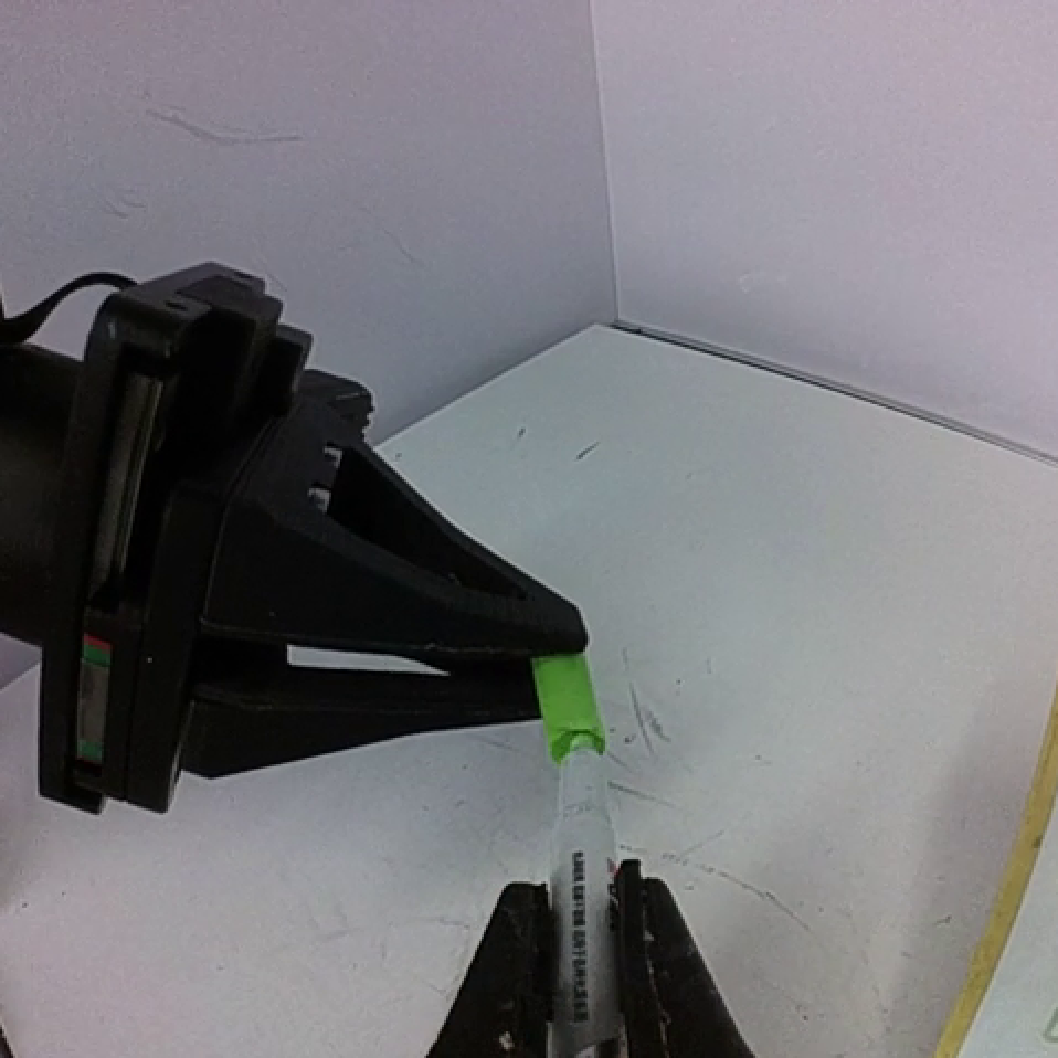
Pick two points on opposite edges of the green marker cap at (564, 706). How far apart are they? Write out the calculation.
Actual size ~ 1.1 cm
Endpoints: (541, 713), (594, 699)
Size in pixels = sqrt((594 - 541)**2 + (713 - 699)**2) = 55 px
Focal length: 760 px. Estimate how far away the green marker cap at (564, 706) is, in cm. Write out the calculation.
Depth = focal length * actual size / size in pixels = 760 * 1.1 / 55 = 15.2 cm
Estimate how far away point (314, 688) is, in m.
0.136
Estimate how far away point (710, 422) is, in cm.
58.9
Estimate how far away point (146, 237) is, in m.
0.427
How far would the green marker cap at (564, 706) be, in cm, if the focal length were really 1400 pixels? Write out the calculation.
Depth = focal length * actual size / size in pixels = 1400 * 1.1 / 55 = 28.0 cm
